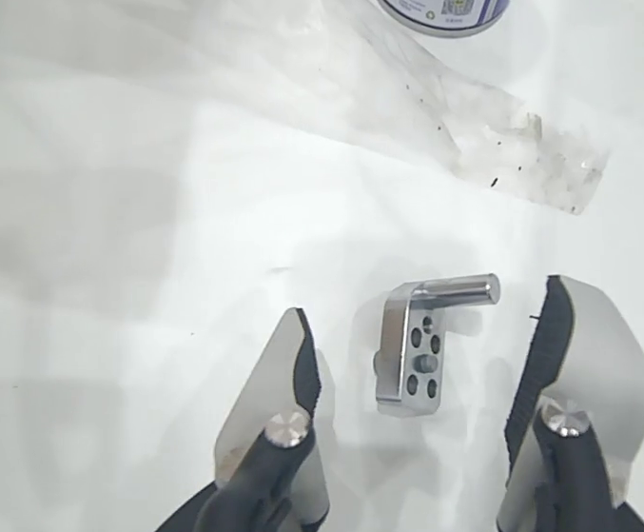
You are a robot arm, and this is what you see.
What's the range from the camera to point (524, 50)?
0.20 metres
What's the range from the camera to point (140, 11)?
0.21 metres
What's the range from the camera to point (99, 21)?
0.21 metres
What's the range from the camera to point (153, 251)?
0.18 metres
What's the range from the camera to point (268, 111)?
0.19 metres
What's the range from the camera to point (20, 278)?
0.18 metres
